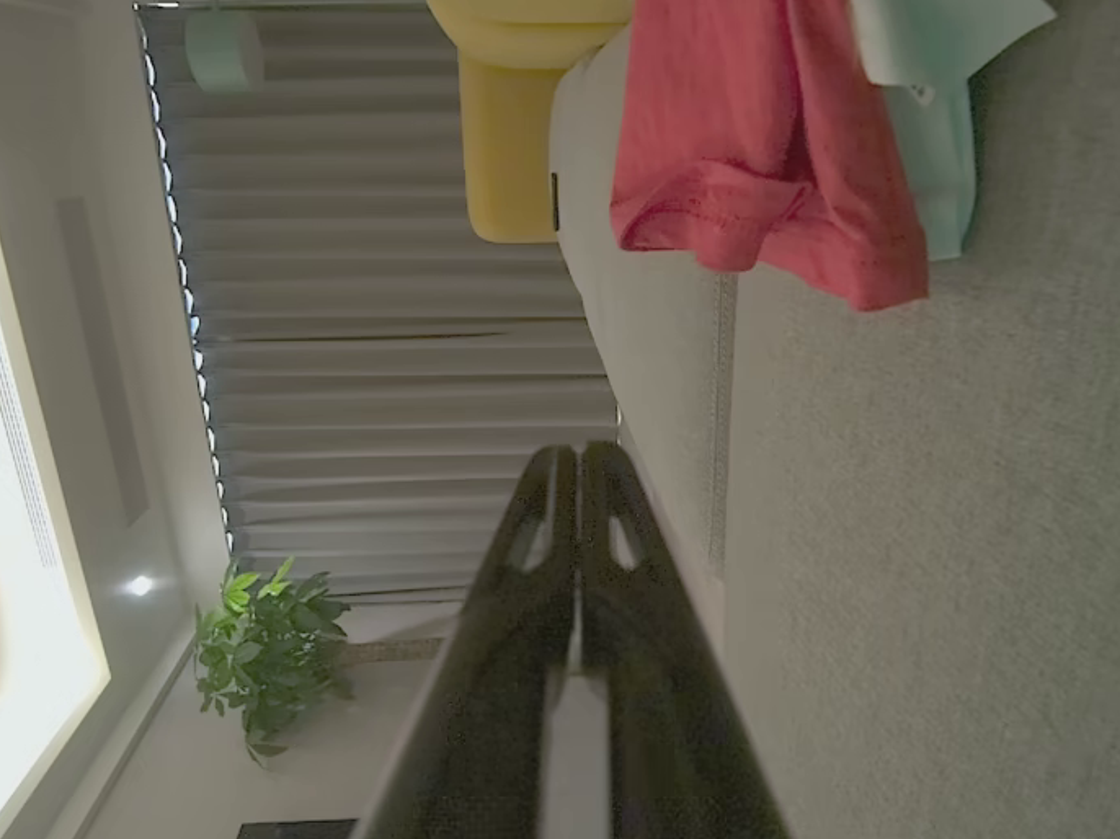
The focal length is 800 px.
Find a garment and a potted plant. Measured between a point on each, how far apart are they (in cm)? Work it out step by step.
Garment: at (766, 79), depth ≈ 18.9 cm
Potted plant: at (268, 648), depth ≈ 350.2 cm
Gap across the image ≈ 178.6 cm
Depth gap = 350.2 - 18.9 = 331.3 cm
Straight-line distance = sqrt(gap across the image^2 + depth gap^2) = sqrt(178.6^2 + 331.3^2) = 376.4 cm
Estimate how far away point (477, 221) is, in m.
3.010
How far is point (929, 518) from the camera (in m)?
0.214
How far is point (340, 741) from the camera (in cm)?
348.5
